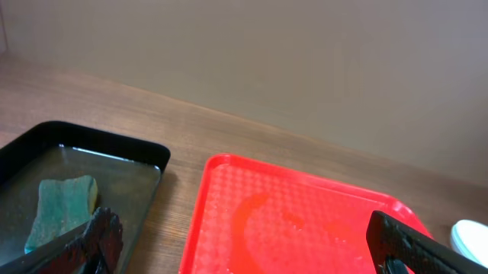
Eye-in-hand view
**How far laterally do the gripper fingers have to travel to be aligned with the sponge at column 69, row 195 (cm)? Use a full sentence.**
To be in line with the sponge at column 69, row 195, the fingertips should slide 19.7 cm to the left.

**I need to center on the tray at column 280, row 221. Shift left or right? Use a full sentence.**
To bring the tool in line with the tray at column 280, row 221, nudge it right.

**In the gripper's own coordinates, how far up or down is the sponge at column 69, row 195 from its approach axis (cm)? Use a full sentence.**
The up/down move of the end effector in its own frame that lines it up with the sponge at column 69, row 195 is 10.8 cm down.

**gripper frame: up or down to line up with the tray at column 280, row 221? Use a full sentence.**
To aim directly at the tray at column 280, row 221, the end effector must shift, in its own frame, down.

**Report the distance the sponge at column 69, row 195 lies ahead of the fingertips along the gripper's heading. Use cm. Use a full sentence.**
The remaining forward travel before the fingers are even with the sponge at column 69, row 195 is 14.8 cm.

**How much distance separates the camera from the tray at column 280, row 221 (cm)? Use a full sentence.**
Measured from the camera, the tray at column 280, row 221 is 37.4 cm away.

